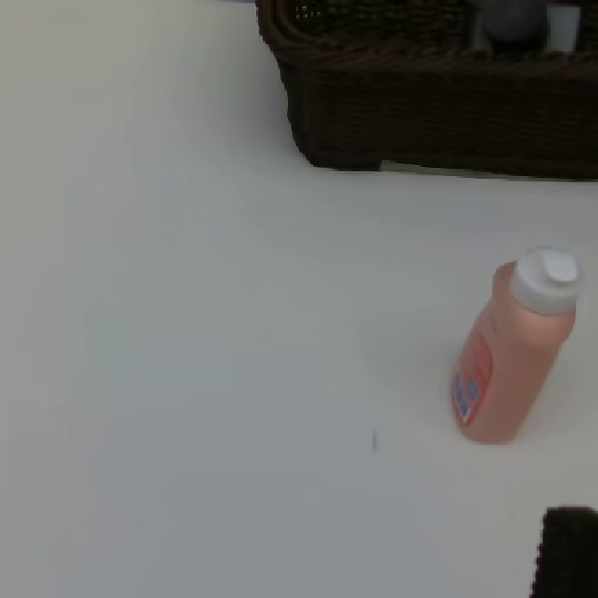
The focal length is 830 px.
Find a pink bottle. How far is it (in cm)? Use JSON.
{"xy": [511, 361], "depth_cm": 35.5}
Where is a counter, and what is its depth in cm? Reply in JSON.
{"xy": [137, 276], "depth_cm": 47.7}
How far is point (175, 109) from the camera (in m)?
0.570
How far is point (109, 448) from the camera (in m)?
0.408
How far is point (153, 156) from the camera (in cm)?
54.0
